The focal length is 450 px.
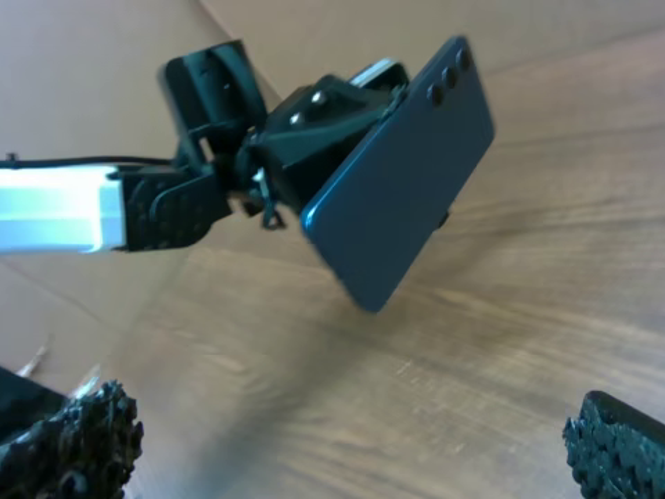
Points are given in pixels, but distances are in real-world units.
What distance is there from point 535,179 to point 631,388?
0.242m

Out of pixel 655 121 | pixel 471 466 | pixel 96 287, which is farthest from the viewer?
pixel 96 287

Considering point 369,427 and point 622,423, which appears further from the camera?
point 369,427

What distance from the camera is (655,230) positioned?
34.0 centimetres

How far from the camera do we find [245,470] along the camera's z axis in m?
0.477

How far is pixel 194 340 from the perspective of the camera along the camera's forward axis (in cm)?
73.3

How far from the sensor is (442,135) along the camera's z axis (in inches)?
10.05

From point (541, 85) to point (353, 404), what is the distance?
1.480 ft

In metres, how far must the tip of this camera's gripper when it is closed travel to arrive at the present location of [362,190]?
0.141

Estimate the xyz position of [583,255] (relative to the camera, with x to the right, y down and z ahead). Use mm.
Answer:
(215, 5, 369)

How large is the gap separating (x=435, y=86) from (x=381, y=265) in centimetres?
10.3

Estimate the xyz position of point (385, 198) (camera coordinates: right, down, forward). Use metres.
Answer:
(0.028, -0.026, 0.232)

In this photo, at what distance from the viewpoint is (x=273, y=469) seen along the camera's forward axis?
45.2 centimetres

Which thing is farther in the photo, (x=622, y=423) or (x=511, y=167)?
(x=511, y=167)

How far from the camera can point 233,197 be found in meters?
0.372

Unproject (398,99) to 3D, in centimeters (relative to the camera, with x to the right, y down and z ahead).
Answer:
(3.5, -7.9, 23.3)

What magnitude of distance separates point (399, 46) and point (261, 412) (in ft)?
1.940

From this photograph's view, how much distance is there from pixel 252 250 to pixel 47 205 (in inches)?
19.75

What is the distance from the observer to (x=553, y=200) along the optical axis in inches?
16.86

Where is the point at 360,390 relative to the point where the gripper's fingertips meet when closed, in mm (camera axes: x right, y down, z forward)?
(22, 104, 347)

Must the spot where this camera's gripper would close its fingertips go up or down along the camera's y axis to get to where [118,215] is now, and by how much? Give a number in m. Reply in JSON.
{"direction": "up", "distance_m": 0.057}

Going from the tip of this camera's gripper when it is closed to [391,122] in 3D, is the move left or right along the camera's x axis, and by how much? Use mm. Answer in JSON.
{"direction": "right", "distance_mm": 24}

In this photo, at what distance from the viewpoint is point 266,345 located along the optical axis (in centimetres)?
59.0

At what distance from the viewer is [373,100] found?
0.807 ft

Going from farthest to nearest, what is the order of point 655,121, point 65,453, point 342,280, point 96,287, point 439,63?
point 96,287 > point 655,121 > point 439,63 > point 342,280 > point 65,453

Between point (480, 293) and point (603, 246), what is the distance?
113 millimetres

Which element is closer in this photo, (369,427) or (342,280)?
(342,280)
